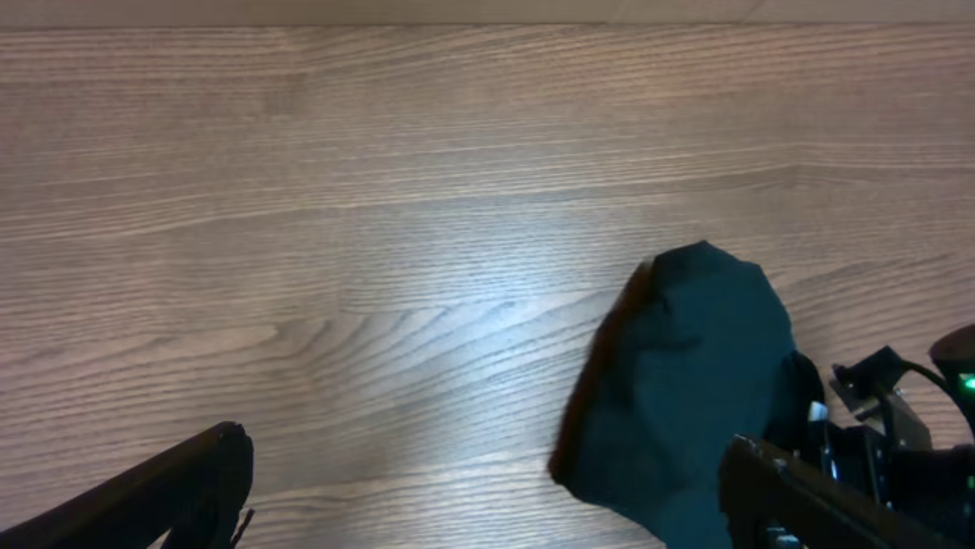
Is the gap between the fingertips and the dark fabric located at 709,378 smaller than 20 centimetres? No
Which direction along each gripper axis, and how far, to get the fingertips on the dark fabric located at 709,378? Right by 17.0 centimetres, down by 16.7 centimetres and forward by 23.7 centimetres
